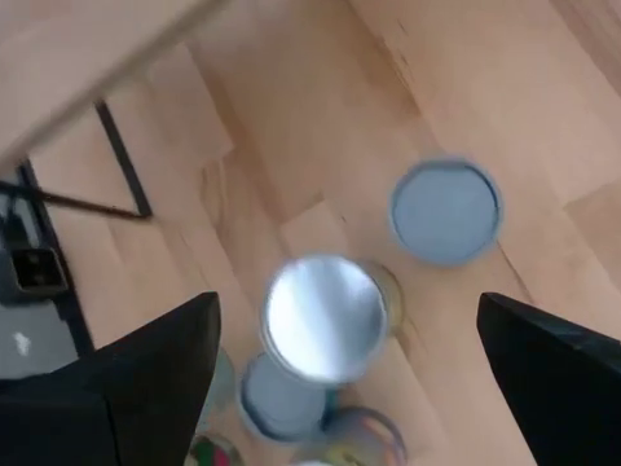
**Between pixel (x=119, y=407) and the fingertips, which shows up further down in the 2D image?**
Pixel (x=119, y=407) is further down in the 2D image.

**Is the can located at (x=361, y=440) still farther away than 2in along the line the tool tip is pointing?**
Yes

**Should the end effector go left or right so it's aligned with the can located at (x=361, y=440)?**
I'm going with right.

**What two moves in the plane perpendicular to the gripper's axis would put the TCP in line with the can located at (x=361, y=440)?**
Shift 0.6in to the right and 5.5in down.

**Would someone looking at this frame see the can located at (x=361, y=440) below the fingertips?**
Yes.

